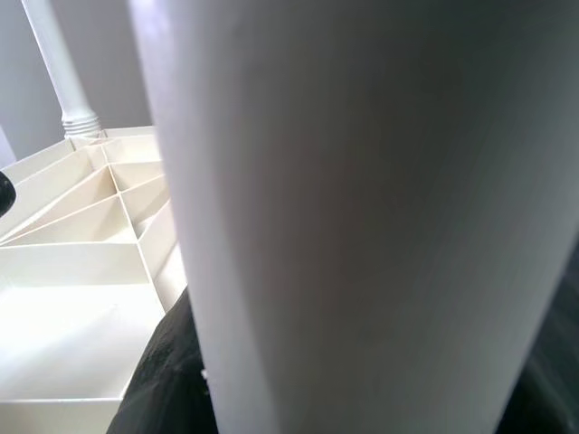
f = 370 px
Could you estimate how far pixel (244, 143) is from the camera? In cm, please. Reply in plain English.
About 4.9 centimeters.
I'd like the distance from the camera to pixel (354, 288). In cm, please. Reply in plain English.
It's 5.2 centimeters away.
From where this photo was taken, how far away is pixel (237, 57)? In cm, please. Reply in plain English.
4.6 centimeters.
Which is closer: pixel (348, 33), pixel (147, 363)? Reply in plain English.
Looks like pixel (348, 33).
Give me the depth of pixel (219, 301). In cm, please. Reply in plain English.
Estimated at 6.1 centimeters.
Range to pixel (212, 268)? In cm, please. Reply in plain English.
Approximately 6.0 centimeters.
